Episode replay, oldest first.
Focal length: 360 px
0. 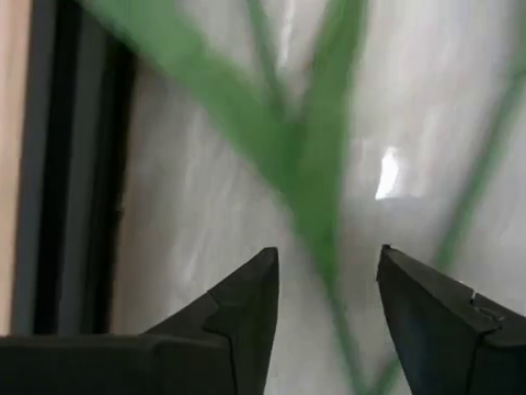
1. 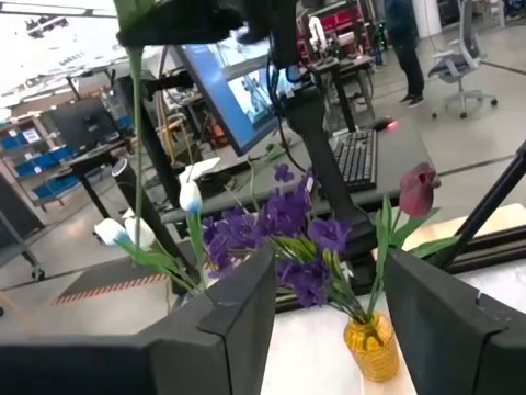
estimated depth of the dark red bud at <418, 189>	341 mm.
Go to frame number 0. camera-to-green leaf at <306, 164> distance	109 mm.
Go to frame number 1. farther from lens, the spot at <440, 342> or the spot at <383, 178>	The spot at <383, 178>.
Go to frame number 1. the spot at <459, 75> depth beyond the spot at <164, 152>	2338 mm.
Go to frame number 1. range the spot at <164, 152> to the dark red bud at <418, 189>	863 mm.
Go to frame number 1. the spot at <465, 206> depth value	2234 mm.
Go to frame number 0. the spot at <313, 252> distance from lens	111 mm.
